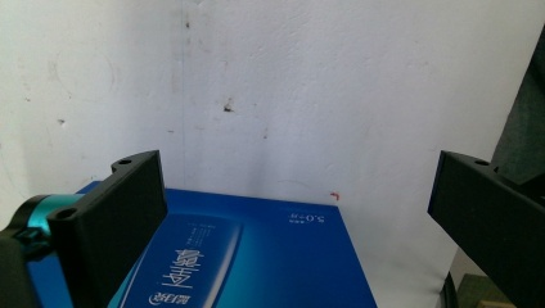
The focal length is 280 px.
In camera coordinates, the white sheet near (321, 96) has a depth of 9.7 inches.
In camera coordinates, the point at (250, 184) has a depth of 10.8 inches.
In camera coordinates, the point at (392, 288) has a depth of 12.5 inches.
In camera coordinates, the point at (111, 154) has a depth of 10.4 inches.
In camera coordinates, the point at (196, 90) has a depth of 9.6 inches.
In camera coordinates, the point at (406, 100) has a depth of 9.8 inches.
